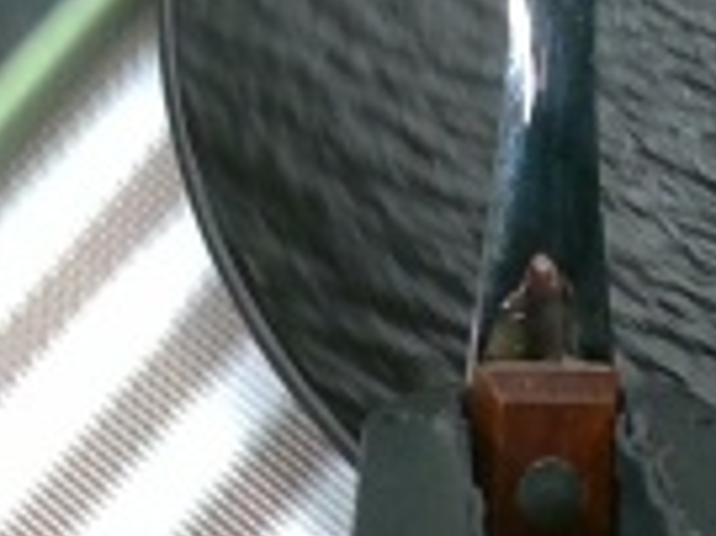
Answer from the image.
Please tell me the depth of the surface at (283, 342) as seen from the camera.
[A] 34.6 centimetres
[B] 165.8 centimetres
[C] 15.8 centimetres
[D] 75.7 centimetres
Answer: [C] 15.8 centimetres
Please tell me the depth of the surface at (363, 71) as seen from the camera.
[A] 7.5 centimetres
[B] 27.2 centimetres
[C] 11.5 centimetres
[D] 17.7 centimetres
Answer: [D] 17.7 centimetres
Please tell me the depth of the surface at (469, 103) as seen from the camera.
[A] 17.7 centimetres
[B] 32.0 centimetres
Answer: [A] 17.7 centimetres
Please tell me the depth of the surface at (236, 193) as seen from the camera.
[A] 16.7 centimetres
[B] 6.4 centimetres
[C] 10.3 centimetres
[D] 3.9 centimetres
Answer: [A] 16.7 centimetres
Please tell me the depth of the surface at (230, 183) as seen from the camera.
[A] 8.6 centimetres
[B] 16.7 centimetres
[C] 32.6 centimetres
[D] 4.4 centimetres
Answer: [B] 16.7 centimetres
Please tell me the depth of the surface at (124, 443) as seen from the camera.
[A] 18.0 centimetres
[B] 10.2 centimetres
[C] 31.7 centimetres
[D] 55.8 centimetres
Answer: [A] 18.0 centimetres
